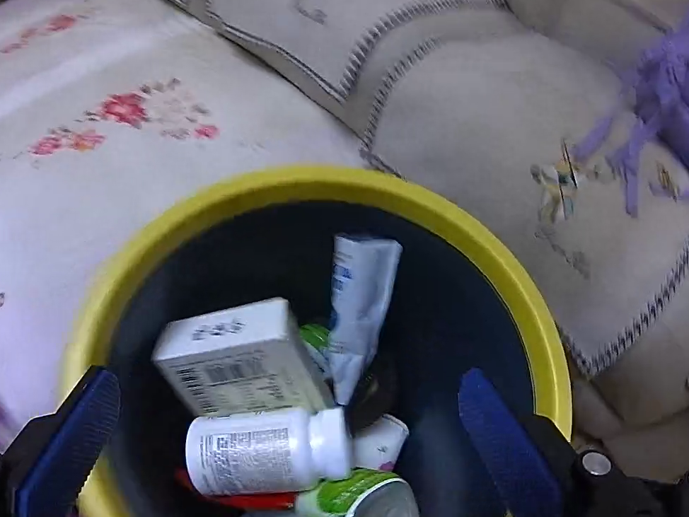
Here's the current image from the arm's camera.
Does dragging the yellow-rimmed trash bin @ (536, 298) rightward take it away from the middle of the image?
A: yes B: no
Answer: A
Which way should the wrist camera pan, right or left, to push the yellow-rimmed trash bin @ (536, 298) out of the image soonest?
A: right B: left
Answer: B
